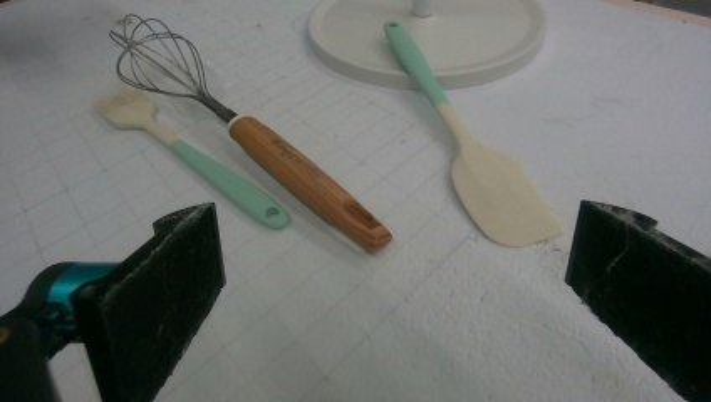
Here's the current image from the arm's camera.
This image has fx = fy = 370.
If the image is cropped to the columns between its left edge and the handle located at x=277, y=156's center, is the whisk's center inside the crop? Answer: yes
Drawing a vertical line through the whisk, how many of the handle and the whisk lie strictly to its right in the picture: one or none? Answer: one
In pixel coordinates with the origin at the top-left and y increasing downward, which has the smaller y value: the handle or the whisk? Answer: the whisk
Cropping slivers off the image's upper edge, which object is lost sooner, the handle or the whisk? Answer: the whisk
